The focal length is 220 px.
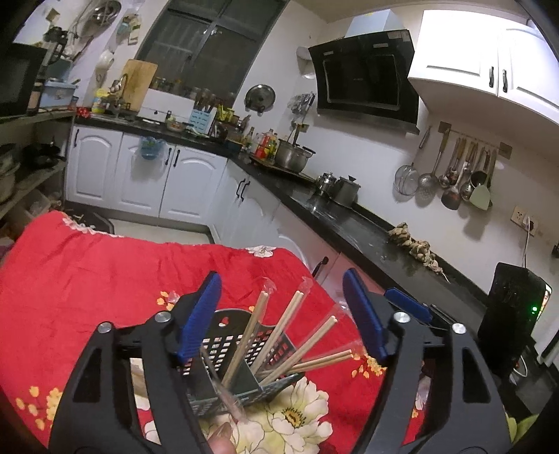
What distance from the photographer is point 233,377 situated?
21.1 cm

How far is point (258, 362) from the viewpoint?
0.244 m

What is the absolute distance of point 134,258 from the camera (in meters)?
0.394

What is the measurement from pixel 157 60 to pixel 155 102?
486mm

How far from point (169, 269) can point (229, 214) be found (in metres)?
0.969

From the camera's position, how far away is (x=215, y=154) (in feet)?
4.884

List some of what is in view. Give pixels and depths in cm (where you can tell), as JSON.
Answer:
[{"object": "red floral tablecloth", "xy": [87, 279]}, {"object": "grey perforated plastic utensil basket", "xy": [244, 366], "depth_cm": 20.7}]

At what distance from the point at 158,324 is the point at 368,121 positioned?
1.441 meters

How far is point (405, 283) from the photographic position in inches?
17.73

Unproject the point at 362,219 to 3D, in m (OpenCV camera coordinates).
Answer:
(0.426, -0.013, 1.041)

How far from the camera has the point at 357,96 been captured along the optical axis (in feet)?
3.768

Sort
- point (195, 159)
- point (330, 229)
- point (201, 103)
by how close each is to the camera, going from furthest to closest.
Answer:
point (201, 103) > point (195, 159) > point (330, 229)

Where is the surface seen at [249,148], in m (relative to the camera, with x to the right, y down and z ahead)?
(-0.285, -0.709, 1.985)

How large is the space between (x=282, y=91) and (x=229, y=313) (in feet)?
7.518

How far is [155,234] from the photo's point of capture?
143.6 cm

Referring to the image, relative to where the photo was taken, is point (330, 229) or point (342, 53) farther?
point (342, 53)

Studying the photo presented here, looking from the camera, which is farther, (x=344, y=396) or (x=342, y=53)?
(x=342, y=53)

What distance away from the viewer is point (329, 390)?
0.290m
